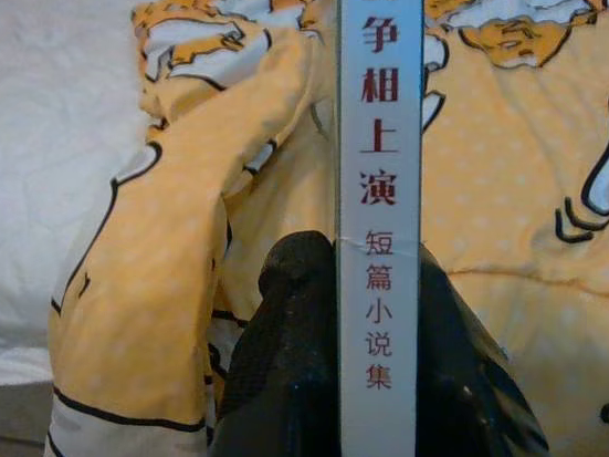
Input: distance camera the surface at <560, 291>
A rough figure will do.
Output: around 306mm
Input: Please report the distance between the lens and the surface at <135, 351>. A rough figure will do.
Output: around 319mm
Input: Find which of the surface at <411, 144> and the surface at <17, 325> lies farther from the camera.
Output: the surface at <17, 325>
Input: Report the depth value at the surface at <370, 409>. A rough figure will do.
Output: around 59mm
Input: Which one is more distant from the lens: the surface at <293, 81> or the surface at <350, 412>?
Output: the surface at <293, 81>
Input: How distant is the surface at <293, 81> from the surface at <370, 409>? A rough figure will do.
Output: around 403mm
